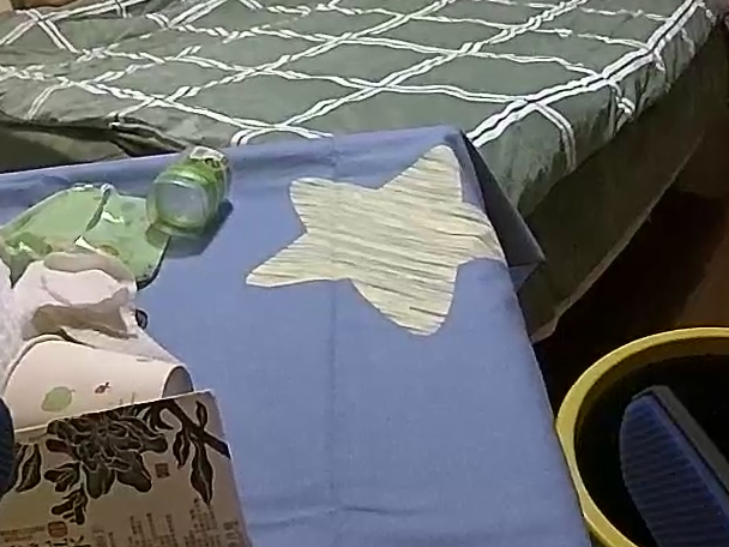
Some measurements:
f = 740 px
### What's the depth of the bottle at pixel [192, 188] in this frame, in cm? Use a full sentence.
The bottle at pixel [192, 188] sits 56.6cm from the camera.

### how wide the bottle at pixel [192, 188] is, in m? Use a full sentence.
For the bottle at pixel [192, 188], the width is 0.060m.

